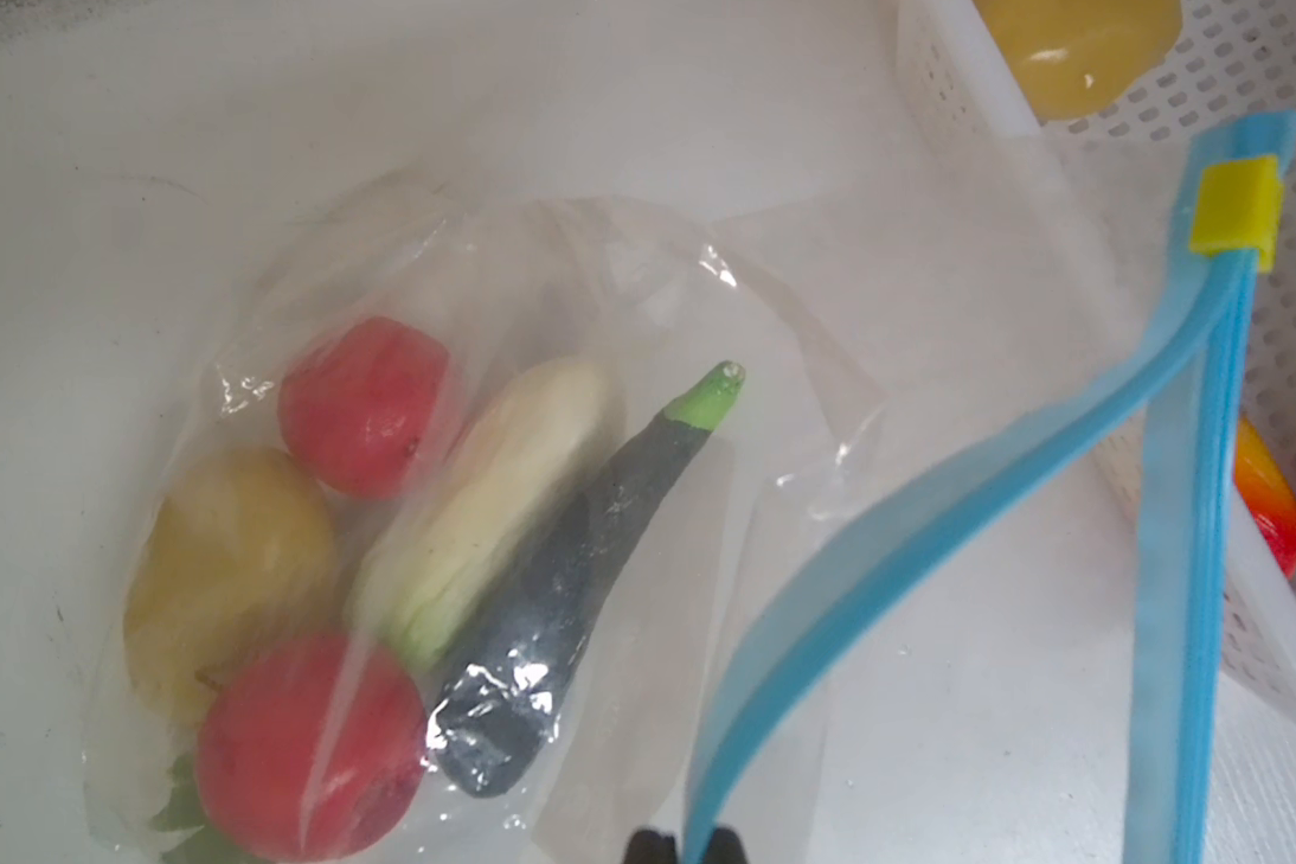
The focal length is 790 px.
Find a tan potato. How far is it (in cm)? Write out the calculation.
Position in the image: (242, 561)
Opposite edges: (161, 504), (268, 644)
Span in the image = sqrt((268 - 161)^2 + (644 - 504)^2) = 176 px
True span: about 5.8 cm
Depth = focal length * true span / span in the image = 790 * 5.8 / 176 = 26.0 cm
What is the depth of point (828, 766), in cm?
31.1
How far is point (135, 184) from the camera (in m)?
0.323
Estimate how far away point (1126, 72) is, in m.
0.311
